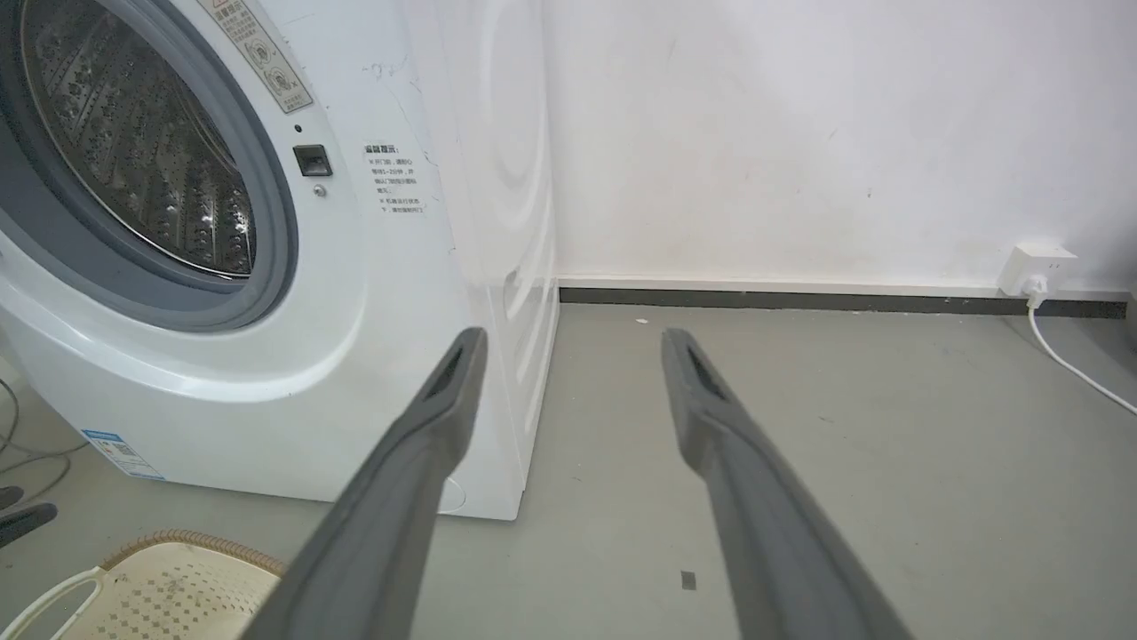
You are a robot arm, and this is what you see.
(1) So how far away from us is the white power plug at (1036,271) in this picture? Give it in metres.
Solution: 0.757 metres
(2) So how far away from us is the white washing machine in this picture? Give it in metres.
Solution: 0.692 metres
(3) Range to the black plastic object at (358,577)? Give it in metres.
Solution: 0.057 metres
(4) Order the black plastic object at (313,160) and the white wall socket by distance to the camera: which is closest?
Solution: the black plastic object
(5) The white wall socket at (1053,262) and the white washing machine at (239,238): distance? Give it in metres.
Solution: 1.404 metres
